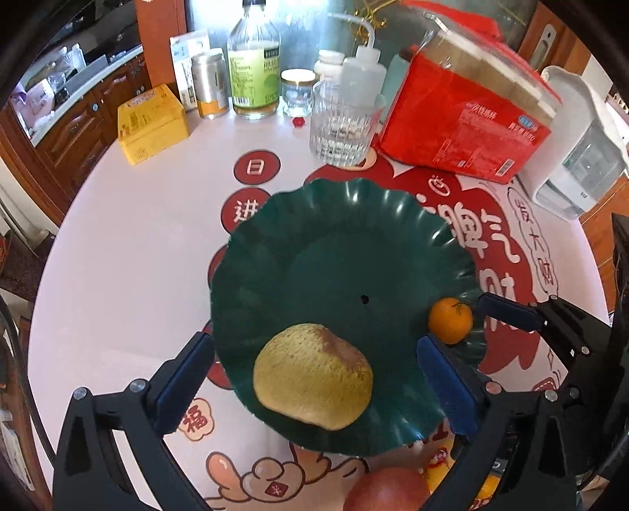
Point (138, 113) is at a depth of 24.0 cm.
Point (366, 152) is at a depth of 27.4 cm.
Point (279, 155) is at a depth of 27.3 cm.
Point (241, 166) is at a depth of 26.0 cm.
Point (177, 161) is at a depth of 25.8 cm.
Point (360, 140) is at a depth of 24.8 cm.
